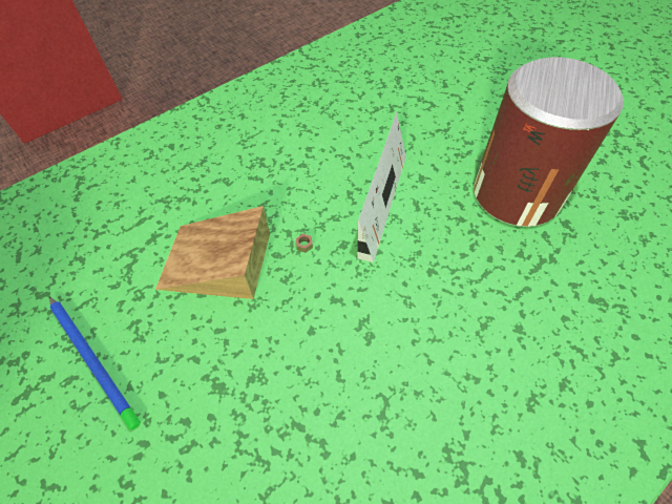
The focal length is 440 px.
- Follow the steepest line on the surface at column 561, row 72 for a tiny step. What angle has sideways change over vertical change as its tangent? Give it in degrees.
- ~90 deg.
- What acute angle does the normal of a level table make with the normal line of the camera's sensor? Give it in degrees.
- ~34 deg.
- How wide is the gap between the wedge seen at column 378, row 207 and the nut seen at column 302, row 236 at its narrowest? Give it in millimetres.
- ~37 millimeters.
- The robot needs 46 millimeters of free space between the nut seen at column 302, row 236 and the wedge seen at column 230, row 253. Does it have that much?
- No.
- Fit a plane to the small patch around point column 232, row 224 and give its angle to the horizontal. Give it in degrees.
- ~25 deg.
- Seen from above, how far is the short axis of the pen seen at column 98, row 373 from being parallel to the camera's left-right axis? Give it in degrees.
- ~41 deg.
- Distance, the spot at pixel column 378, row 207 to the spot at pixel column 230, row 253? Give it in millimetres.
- ~120 millimeters.
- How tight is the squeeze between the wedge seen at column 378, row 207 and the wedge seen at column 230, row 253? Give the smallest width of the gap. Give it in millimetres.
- ~75 millimeters.
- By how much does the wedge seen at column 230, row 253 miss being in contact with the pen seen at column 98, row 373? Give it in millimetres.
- ~58 millimeters.
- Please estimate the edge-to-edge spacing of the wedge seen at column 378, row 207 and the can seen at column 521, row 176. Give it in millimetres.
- ~65 millimeters.
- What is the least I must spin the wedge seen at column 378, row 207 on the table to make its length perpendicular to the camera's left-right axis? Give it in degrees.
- ~19 deg.
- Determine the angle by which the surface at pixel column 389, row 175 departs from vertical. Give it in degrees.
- ~15 deg.
